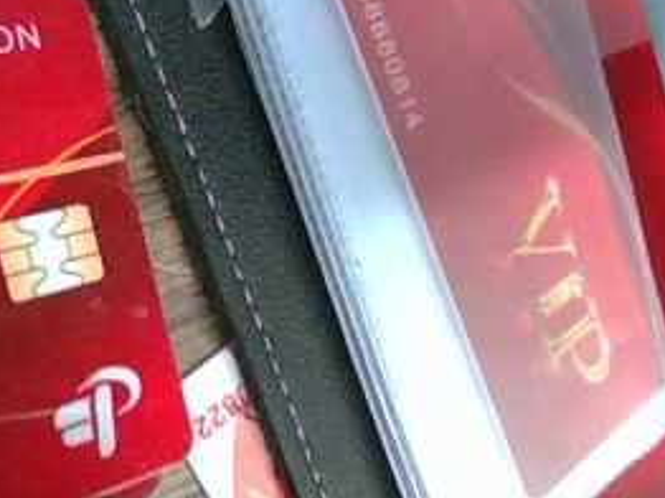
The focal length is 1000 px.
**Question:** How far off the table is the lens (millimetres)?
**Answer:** About 102 mm

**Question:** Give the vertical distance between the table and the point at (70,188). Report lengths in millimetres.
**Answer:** About 0 mm

